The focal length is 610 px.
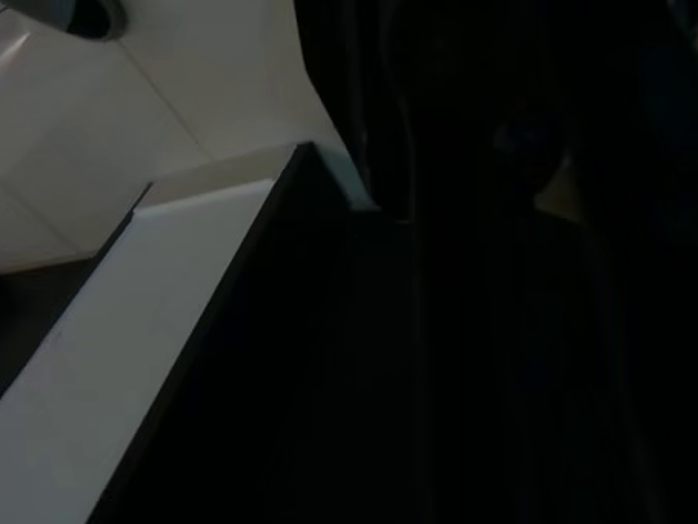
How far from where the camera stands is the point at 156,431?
569 mm

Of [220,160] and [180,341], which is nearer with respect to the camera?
[180,341]

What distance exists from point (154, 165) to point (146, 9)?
0.779 ft

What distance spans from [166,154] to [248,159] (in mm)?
140

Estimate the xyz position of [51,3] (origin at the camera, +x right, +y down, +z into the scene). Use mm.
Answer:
(-349, -305, 753)

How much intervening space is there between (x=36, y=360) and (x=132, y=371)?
19.8 centimetres

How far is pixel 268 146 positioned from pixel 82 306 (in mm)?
320

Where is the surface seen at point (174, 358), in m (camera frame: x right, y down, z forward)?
(-0.175, 0.099, 0.634)

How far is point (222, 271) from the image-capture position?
0.709m

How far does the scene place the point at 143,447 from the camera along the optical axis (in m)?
0.563

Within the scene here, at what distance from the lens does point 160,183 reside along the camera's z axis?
0.931 m

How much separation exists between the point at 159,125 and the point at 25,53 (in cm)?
19.7

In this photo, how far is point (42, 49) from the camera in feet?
2.792

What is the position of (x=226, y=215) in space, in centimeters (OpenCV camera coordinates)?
(-15.2, -5.8, 79.0)

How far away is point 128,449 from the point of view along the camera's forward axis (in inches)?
22.59

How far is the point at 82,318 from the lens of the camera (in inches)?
31.26

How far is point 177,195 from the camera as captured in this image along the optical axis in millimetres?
879

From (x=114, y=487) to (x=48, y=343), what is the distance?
0.311 meters

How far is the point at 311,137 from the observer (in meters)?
0.805

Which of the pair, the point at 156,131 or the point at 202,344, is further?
the point at 156,131
